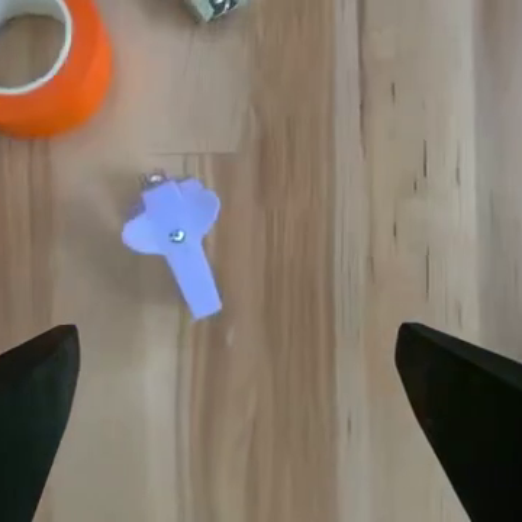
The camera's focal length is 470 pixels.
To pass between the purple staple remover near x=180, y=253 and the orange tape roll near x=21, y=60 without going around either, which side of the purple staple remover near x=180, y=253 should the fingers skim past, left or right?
Left.
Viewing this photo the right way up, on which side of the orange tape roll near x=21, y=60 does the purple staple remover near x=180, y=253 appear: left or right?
Right.
